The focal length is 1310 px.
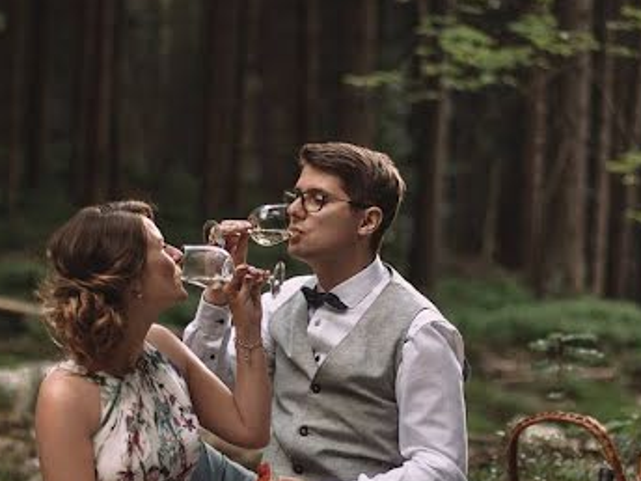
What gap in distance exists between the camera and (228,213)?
60.4 feet

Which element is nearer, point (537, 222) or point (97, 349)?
point (97, 349)

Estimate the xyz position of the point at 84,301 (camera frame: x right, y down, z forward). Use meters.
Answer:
(-0.78, 0.20, 4.32)

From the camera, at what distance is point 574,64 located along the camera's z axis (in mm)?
15844

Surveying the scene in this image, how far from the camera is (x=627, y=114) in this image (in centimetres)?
2197

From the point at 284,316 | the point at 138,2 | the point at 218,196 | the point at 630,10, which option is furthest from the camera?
the point at 138,2

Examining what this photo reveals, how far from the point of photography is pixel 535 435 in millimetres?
9110

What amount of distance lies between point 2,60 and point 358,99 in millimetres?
14096

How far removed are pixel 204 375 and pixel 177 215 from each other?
16147 mm

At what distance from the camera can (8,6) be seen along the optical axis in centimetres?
2578

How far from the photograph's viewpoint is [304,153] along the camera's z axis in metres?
4.97

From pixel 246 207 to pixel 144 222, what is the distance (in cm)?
1541

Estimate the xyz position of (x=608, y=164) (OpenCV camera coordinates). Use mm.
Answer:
(2679, -699, 12321)

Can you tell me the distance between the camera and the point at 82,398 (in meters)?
4.24

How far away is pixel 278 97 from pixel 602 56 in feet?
24.6

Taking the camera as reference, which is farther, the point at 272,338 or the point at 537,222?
the point at 537,222

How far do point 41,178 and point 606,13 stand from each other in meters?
9.52

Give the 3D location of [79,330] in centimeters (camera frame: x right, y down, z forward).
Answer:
(-80, 30, 432)

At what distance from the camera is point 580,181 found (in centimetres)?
1809

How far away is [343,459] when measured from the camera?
4.91 meters

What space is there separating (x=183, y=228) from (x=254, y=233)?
596 inches

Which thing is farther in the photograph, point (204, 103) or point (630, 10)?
point (204, 103)

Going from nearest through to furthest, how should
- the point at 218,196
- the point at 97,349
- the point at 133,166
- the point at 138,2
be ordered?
the point at 97,349, the point at 218,196, the point at 133,166, the point at 138,2
